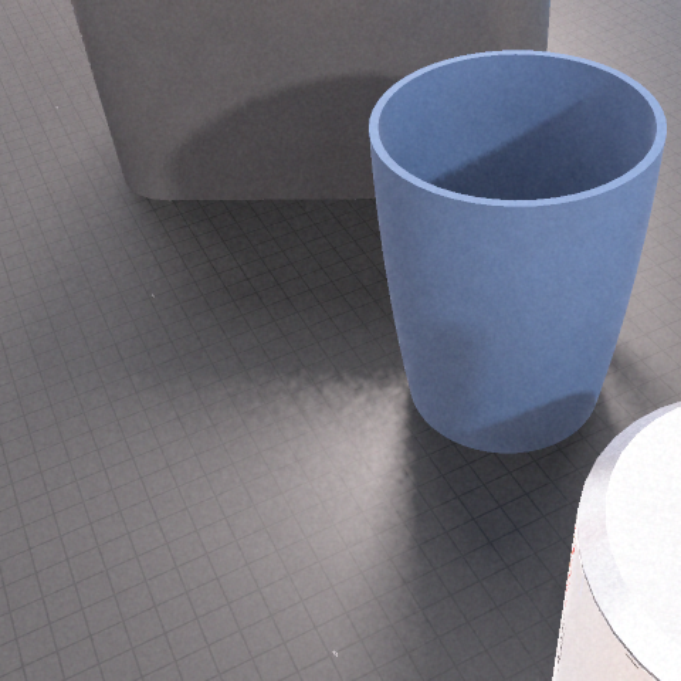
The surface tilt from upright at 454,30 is 0°.
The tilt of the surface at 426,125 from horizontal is 88°.
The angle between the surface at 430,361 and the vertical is 5°.
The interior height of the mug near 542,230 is 4.0 inches.
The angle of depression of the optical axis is 44°.
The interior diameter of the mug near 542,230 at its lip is 3.1 inches.
